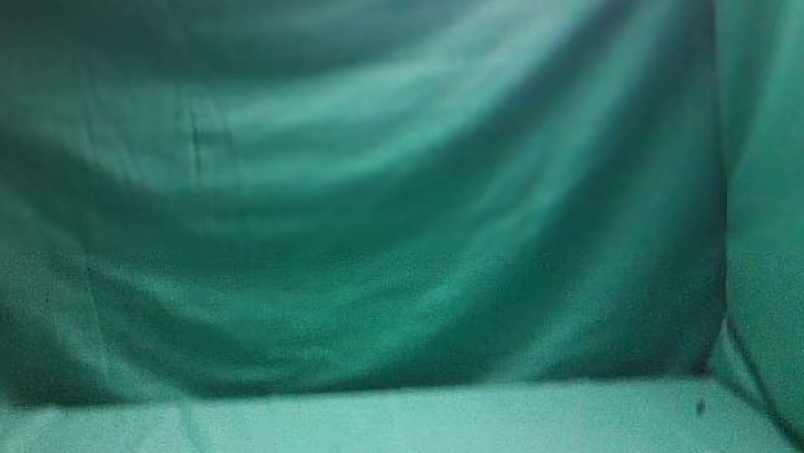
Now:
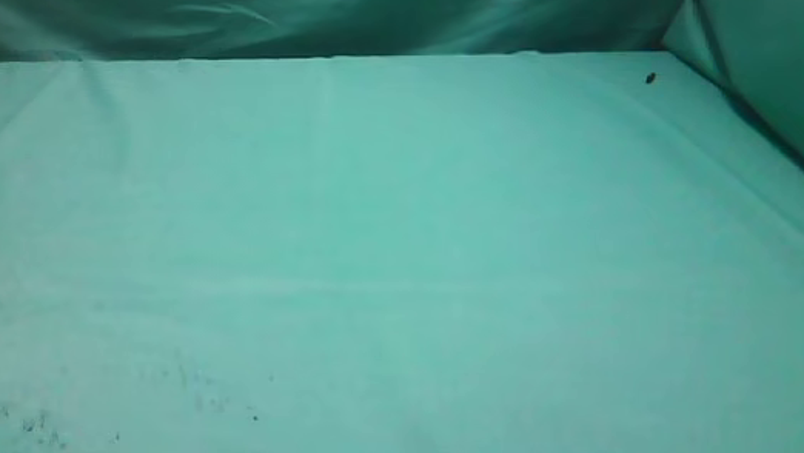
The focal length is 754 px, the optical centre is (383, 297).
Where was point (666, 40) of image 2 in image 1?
[709, 367]
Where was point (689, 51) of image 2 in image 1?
[732, 377]
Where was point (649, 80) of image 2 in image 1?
[699, 408]
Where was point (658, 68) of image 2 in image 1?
[705, 394]
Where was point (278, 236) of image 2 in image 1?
out of view
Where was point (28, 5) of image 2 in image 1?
[141, 357]
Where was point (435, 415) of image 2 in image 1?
out of view
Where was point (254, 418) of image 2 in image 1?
out of view
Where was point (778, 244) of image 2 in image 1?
out of view
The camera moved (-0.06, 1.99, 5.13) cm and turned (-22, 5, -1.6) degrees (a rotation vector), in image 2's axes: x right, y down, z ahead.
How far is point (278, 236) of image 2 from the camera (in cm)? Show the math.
In image 1: out of view, so can't triangulate
Depth: about 43.7 cm
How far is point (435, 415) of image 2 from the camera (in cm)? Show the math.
In image 1: out of view, so can't triangulate
Depth: about 31.9 cm
